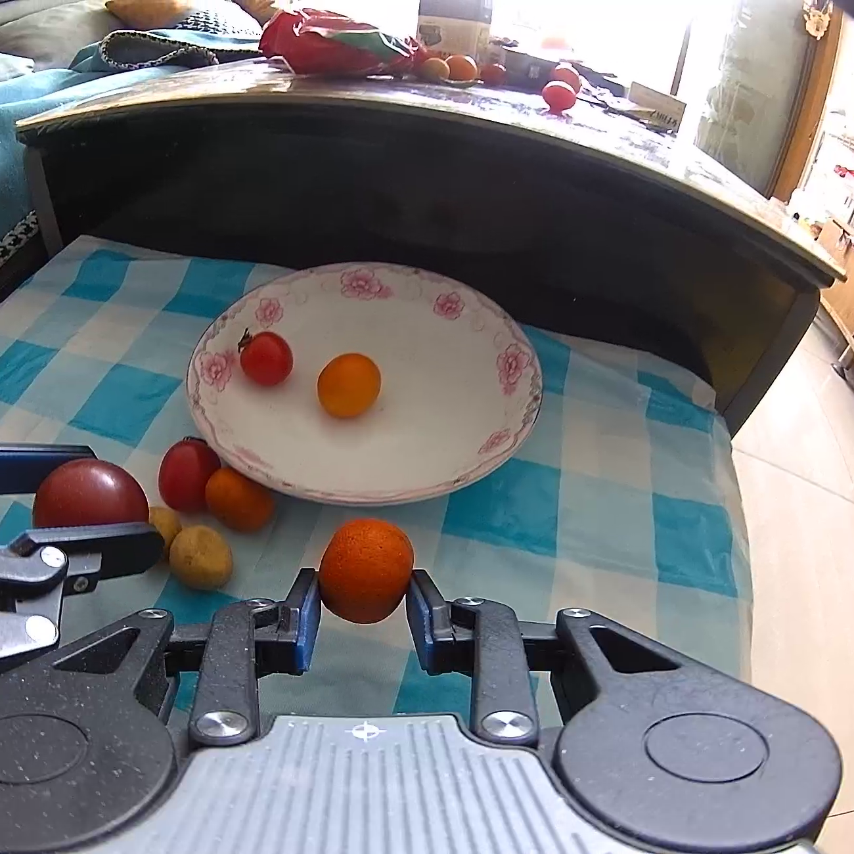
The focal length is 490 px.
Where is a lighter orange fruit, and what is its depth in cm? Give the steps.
Position in the image: (367, 561)
Opposite edges: (346, 620), (384, 521)
Size in the image = sqrt((384 - 346)^2 + (620 - 521)^2) = 106 px
Real size ≈ 3.1 cm
Distance from the camera = focal length * real size / size in the image = 490 * 3.1 / 106 = 14.3 cm
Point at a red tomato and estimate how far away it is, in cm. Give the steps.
Position in the image: (188, 464)
Opposite edges: (174, 508), (200, 439)
Size in the image = sqrt((200 - 174)^2 + (508 - 439)^2) = 74 px
Real size ≈ 3.5 cm
Distance from the camera = focal length * real size / size in the image = 490 * 3.5 / 74 = 23.2 cm
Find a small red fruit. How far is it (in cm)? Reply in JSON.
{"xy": [557, 93], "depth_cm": 29.2}
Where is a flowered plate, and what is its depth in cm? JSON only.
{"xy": [458, 401], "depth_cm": 26.0}
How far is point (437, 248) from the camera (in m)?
0.29
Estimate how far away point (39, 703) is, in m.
0.05
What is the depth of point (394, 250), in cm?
30.2
